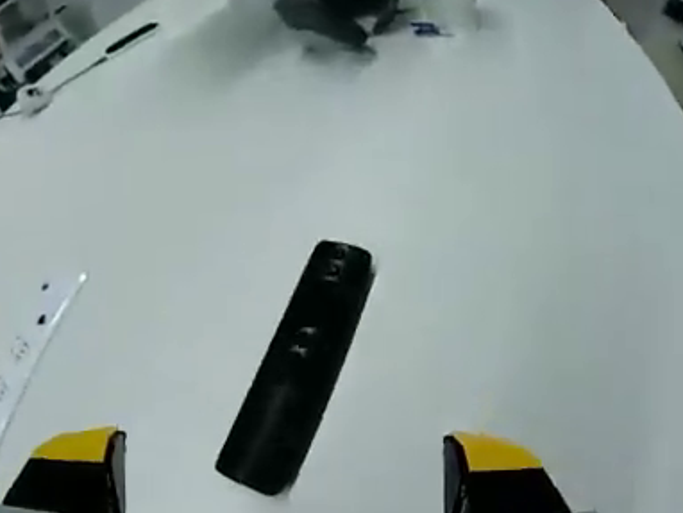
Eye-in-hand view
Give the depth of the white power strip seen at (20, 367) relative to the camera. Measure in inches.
It's about 9.4 inches away.
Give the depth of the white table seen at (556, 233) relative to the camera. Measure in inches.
It's about 8.4 inches away.
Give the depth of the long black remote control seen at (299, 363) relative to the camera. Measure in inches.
It's about 7.6 inches away.
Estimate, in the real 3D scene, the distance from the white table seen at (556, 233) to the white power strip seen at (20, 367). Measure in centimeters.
I get 41.8 centimeters.
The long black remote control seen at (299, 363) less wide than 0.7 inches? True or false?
false
